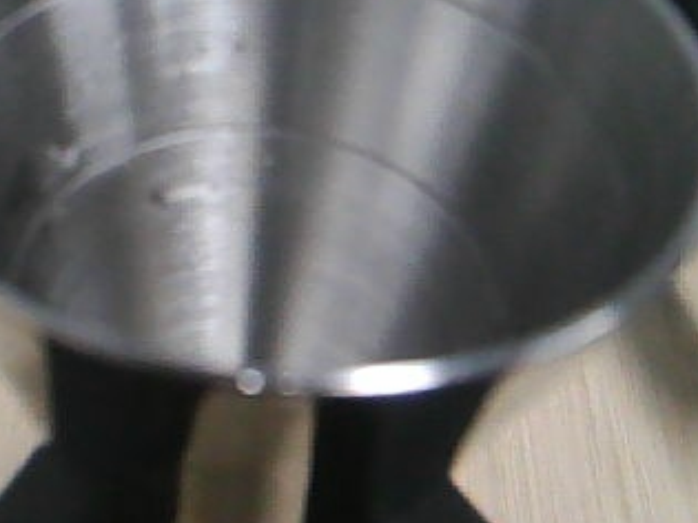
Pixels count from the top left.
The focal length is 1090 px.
<question>depth of the steel jigger at (275,156)
Measure in cm. Round it. Use a full sentence.</question>
<answer>The range from the camera to the steel jigger at (275,156) is 12 centimeters.</answer>
<question>How far into the scene is the spot at pixel (623,488), counting from the camera (cm)? Round it. Use a full sentence.</question>
<answer>The distance from the camera to the spot at pixel (623,488) comes out to 21 centimeters.</answer>
<question>What's the depth to the spot at pixel (202,25) (cm)? Round it. Use a full sentence.</question>
<answer>Seen from the camera, the spot at pixel (202,25) lies at a depth of 10 centimeters.</answer>
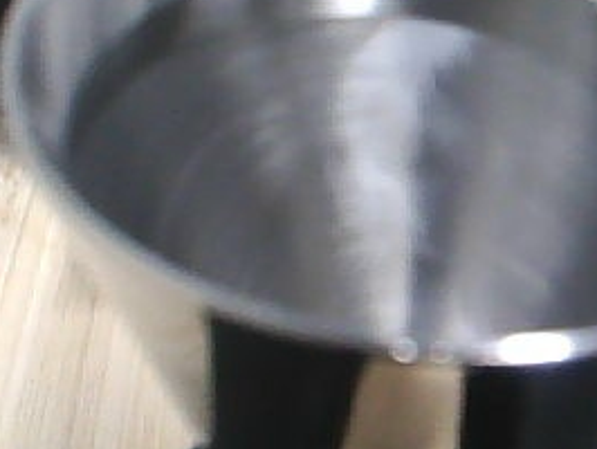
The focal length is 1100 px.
<question>depth of the spot at pixel (79,113)
Measure in cm. Round it. Use a full sentence.</question>
<answer>The range from the camera to the spot at pixel (79,113) is 8 centimeters.</answer>
<question>How far into the scene is the spot at pixel (371,90), counting from the camera (cm)? Round it. Use a full sentence.</question>
<answer>The distance from the camera to the spot at pixel (371,90) comes out to 9 centimeters.</answer>
<question>What's the depth to the spot at pixel (322,283) (cm)? Round it. Use a full sentence.</question>
<answer>Seen from the camera, the spot at pixel (322,283) lies at a depth of 9 centimeters.</answer>
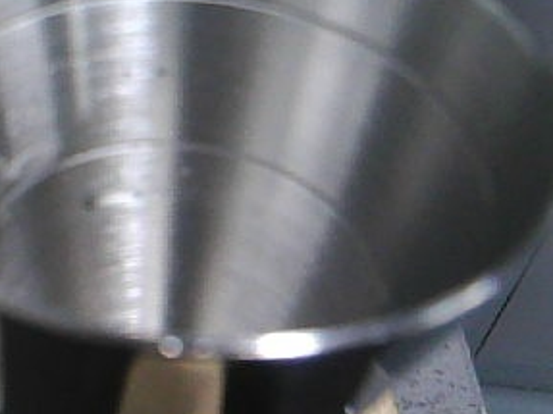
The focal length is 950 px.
<question>depth of the spot at pixel (226,20)
Measure in cm. Round it. Use a full sentence.</question>
<answer>The range from the camera to the spot at pixel (226,20) is 10 centimeters.</answer>
<question>How far into the scene is the spot at pixel (324,160), counting from the camera (cm)? Round it. Use a full sentence.</question>
<answer>The distance from the camera to the spot at pixel (324,160) comes out to 10 centimeters.</answer>
<question>What's the depth to the spot at pixel (153,4) (cm)? Round it. Use a full sentence.</question>
<answer>Seen from the camera, the spot at pixel (153,4) lies at a depth of 9 centimeters.</answer>
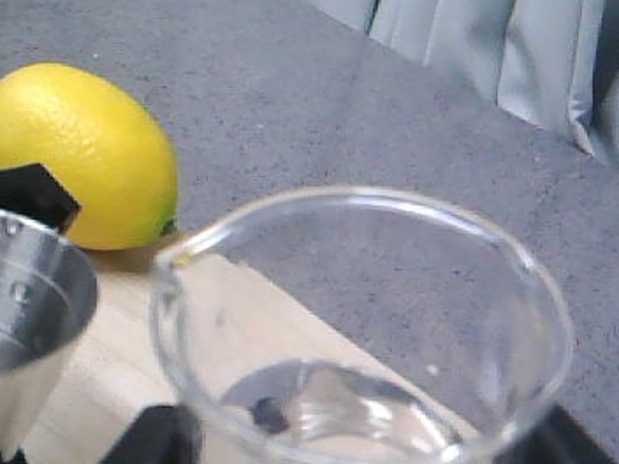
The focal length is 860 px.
<question>depth of the spot at pixel (206,74)
Measure in cm. Round it. Use a full sentence.</question>
<answer>The range from the camera to the spot at pixel (206,74) is 55 centimeters.</answer>
<question>How far into the scene is the spot at pixel (299,297), counting from the camera (cm)? Round it. Use a full sentence.</question>
<answer>The distance from the camera to the spot at pixel (299,297) comes out to 14 centimeters.</answer>
<question>What's the depth to the spot at pixel (456,122) (cm)? Round it. Use a full sentence.</question>
<answer>Seen from the camera, the spot at pixel (456,122) lies at a depth of 59 centimeters.</answer>
